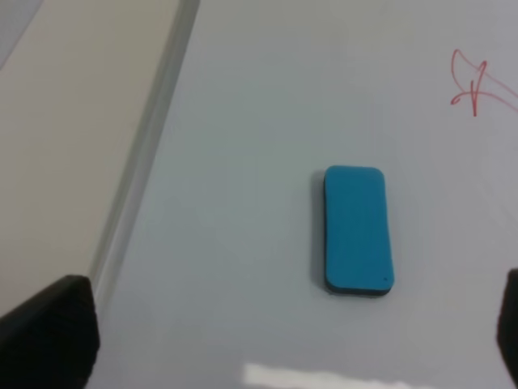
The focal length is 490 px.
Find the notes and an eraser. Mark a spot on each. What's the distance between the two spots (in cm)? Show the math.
Notes: pixel (478, 85), depth ≈ 47.5 cm
Eraser: pixel (356, 228), depth ≈ 36.7 cm
Gap in the image plane ≈ 18.9 cm
Depth gap = 47.5 - 36.7 = 10.8 cm
Total distance = sqrt(gap in the image plane^2 + depth gap^2) = sqrt(18.9^2 + 10.8^2) = 21.8 cm
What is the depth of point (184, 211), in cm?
38.2
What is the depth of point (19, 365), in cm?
9.1
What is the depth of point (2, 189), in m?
0.380
